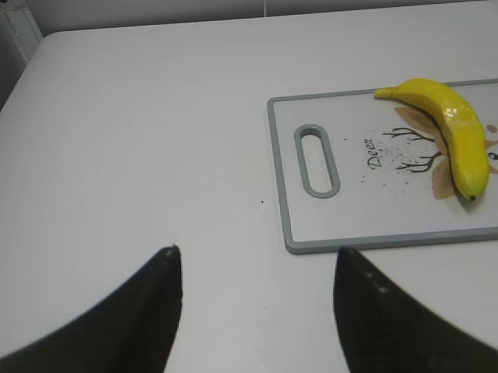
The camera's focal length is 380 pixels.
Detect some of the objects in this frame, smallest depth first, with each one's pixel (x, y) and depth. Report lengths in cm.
white cutting board: [397, 189]; 40.3 cm
yellow banana: [461, 127]; 41.5 cm

